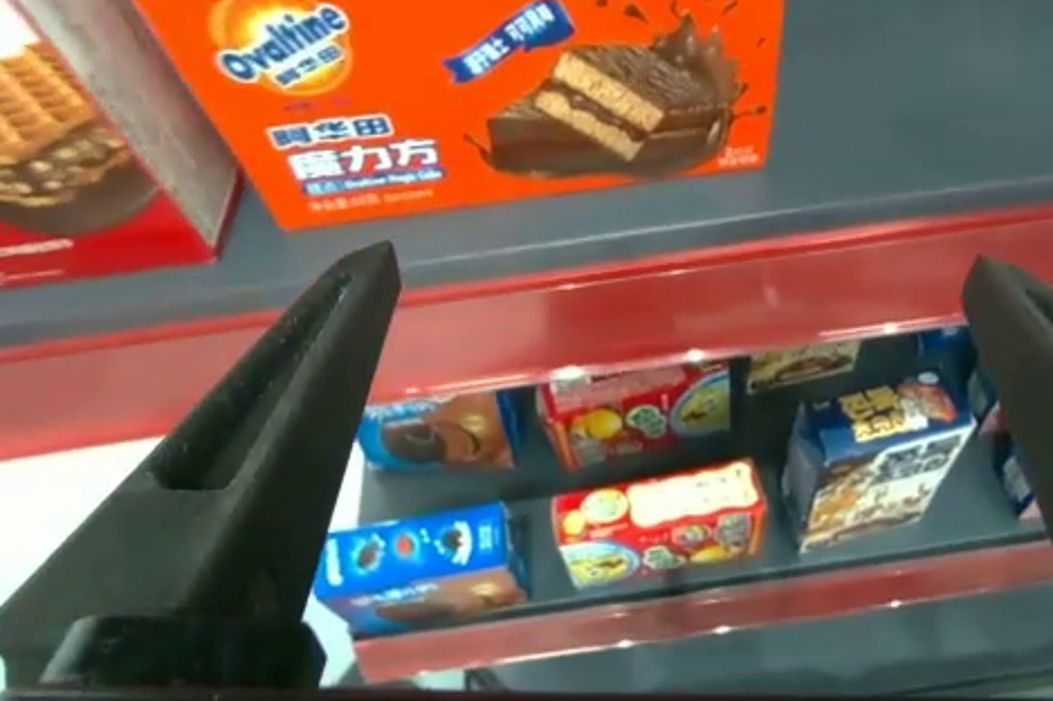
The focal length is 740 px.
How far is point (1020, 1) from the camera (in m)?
0.31
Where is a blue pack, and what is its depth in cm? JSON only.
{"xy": [420, 569], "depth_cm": 49.6}
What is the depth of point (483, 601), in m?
0.53
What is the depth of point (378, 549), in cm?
50.4
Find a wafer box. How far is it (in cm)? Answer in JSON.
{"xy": [70, 169], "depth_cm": 20.3}
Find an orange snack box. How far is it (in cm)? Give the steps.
Location: (638, 529)
Opposite edges: (559, 544), (766, 504)
Apparent size = √((766 − 559)² + (544 − 504)²) = 211 px
Physical size ≈ 14.4 cm
Distance = focal length × physical size ÷ apparent size = 740 × 14.4 ÷ 211 = 50.5 cm
